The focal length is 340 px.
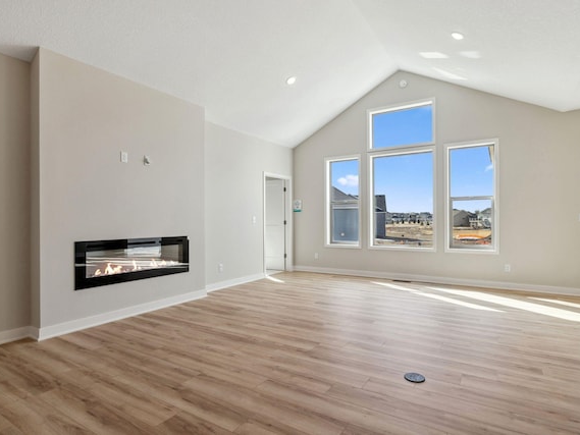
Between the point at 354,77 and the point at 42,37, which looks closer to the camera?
the point at 42,37

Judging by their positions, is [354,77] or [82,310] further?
[354,77]

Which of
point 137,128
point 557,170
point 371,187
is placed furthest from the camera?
point 371,187

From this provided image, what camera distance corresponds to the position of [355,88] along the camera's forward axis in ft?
20.8

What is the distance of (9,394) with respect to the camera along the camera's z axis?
7.52 ft

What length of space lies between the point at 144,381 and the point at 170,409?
489 mm

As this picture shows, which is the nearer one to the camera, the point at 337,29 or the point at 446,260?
the point at 337,29

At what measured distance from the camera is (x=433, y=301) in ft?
15.4

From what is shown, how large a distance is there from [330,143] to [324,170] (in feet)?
1.98

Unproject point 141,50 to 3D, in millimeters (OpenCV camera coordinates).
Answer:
(-1665, -1876, 3794)

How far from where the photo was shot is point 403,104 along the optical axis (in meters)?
6.37

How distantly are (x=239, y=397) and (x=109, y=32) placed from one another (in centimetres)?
363

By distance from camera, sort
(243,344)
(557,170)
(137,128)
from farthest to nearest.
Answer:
(557,170) → (137,128) → (243,344)

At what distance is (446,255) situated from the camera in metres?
5.96

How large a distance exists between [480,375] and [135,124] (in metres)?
4.43

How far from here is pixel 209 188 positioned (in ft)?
18.2

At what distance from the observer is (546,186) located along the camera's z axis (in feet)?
16.9

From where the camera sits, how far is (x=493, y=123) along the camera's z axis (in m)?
5.55

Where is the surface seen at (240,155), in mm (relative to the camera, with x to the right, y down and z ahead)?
(-915, -1147, 6195)

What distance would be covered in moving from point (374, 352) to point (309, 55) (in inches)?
162

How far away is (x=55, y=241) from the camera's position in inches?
136

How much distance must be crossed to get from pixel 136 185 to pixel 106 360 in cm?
215

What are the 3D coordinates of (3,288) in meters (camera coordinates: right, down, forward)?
(-2.81, 0.70, 3.35)
